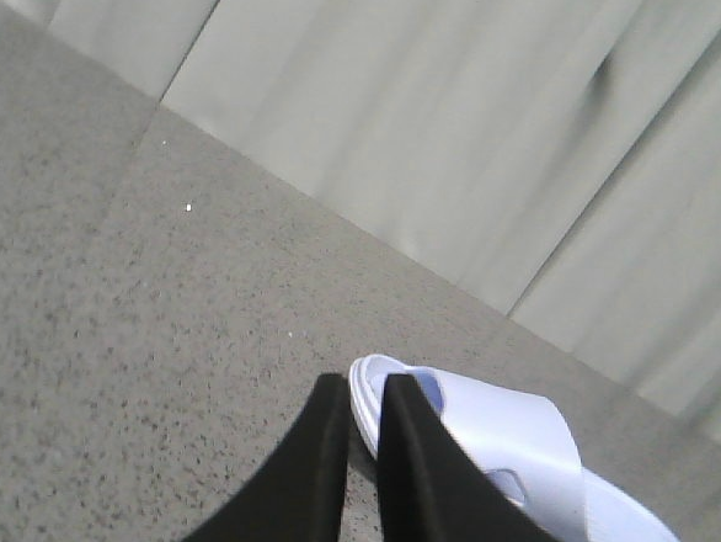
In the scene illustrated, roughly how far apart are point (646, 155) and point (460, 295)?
0.788 feet

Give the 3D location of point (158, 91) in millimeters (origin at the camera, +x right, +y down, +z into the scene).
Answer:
(-200, -177, 598)

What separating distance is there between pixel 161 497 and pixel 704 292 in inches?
26.14

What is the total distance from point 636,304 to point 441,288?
24.4 cm

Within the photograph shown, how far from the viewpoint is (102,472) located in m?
0.224

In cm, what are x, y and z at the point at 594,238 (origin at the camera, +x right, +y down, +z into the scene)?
(25.6, -3.6, 66.1)

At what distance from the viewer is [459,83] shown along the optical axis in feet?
1.969

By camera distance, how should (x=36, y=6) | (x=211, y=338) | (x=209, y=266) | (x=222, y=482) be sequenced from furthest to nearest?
(x=36, y=6) > (x=209, y=266) > (x=211, y=338) > (x=222, y=482)

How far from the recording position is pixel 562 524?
313mm

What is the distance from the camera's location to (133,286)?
12.84 inches

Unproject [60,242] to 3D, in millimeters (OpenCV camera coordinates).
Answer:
(-156, -15, 321)

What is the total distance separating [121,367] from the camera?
0.273 metres

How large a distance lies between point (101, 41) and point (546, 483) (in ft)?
1.782

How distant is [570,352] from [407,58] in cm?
39.1

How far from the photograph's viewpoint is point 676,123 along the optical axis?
24.06 inches

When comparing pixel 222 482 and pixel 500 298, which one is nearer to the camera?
pixel 222 482

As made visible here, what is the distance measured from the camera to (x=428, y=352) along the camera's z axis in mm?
487

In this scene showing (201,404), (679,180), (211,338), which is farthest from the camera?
(679,180)

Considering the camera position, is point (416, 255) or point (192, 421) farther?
point (416, 255)

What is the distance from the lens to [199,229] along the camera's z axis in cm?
42.8

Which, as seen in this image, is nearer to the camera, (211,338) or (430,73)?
(211,338)

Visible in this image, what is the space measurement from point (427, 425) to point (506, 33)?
0.562m

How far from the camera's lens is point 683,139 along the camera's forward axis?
2.026ft
